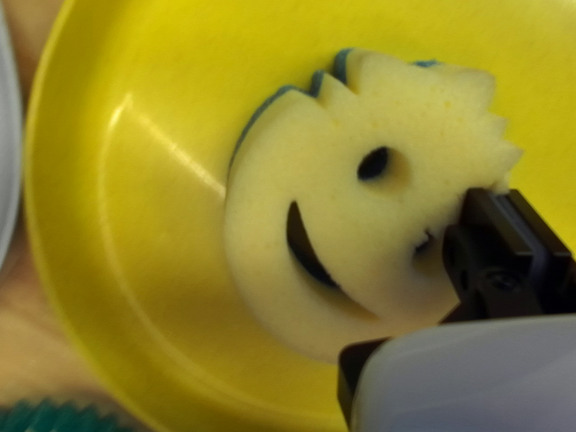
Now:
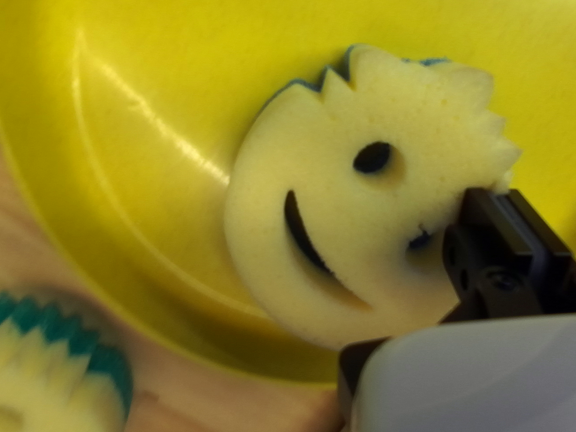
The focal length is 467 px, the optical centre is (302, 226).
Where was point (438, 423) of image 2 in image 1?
on the gripper
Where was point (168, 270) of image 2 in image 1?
[196, 374]
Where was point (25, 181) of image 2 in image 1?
[68, 319]
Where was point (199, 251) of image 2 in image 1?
[225, 356]
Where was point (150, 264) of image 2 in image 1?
[180, 371]
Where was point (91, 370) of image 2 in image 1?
out of view
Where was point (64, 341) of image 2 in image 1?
out of view
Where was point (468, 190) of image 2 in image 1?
on the gripper
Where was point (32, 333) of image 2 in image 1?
out of view
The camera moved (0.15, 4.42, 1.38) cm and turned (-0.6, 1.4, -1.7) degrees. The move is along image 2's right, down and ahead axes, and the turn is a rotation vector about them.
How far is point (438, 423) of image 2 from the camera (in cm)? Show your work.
Same point in image 1: it moves with the camera, so can't triangulate
Depth ≈ 6.6 cm
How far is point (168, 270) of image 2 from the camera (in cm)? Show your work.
Same point in image 1: (196, 374)
Lens distortion: small
Without the rotation = (196, 374) rotated by (0.6, -1.4, 1.7) degrees = (180, 366)
Parallax in y = 366 − 270 = 96 px
Pixels from centre = 366 − 226 = 140 px
Depth = (focal length × move down − pixels from centre × move ahead) ÷ parallax = (467 × 4.42 − 140 × 1.38) ÷ 96 = (2064.14 − 193.2) ÷ 96 = 1870.94 ÷ 96 = 19.5 cm
